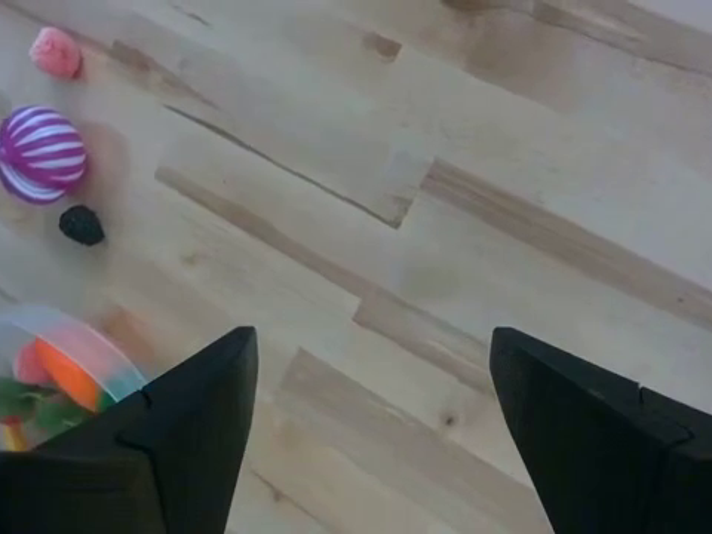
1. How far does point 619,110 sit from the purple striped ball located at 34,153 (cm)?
31.5 cm
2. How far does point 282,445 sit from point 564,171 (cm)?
22.2 cm
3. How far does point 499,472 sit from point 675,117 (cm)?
19.6 cm
